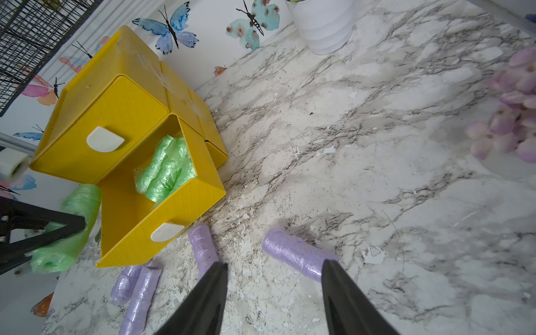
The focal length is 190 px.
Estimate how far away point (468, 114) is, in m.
0.246
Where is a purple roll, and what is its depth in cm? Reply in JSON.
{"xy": [285, 247], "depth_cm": 25.1}
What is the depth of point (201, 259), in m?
0.306
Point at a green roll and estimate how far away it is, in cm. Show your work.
Position in the image: (142, 182)
Edge pixels: (137, 191), (171, 137)
Size in the image = sqrt((171 - 137)^2 + (191 - 137)^2) = 64 px
Physical size: about 10.2 cm
Depth = focal length * physical size / size in the image = 190 * 10.2 / 64 = 30.3 cm
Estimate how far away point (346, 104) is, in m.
0.333
